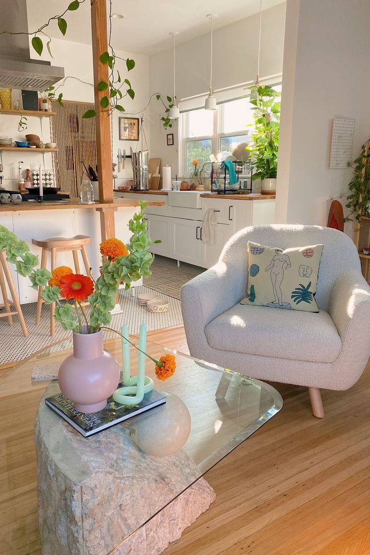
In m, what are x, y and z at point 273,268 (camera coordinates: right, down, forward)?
(0.45, -0.05, 2.25)

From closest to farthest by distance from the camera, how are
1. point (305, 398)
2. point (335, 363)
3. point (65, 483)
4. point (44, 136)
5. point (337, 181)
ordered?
point (65, 483) < point (335, 363) < point (305, 398) < point (337, 181) < point (44, 136)

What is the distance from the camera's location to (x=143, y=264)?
1.09m

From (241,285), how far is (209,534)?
4.24ft

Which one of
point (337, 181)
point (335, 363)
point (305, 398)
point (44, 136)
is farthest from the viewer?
point (44, 136)

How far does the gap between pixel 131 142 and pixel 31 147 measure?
1.60 metres

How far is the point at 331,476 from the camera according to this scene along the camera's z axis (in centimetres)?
165

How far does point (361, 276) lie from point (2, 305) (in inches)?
96.4

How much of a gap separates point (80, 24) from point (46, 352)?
4621mm

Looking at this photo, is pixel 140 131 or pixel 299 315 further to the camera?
pixel 140 131

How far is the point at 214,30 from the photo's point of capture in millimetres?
5227

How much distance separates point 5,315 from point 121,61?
460cm

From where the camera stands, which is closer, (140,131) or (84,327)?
(84,327)

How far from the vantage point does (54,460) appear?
3.50ft

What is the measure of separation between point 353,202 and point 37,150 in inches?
146

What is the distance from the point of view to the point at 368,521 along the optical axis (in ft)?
4.72

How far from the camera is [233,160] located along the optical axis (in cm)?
461

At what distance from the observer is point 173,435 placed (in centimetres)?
117

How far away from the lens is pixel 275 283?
2.24 metres

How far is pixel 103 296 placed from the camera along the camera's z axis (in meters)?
1.14

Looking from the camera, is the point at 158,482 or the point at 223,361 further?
the point at 223,361

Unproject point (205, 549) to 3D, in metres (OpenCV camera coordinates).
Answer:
(0.06, 0.81, 1.33)

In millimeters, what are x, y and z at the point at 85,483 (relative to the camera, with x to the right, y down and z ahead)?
(-223, 463, 1000)
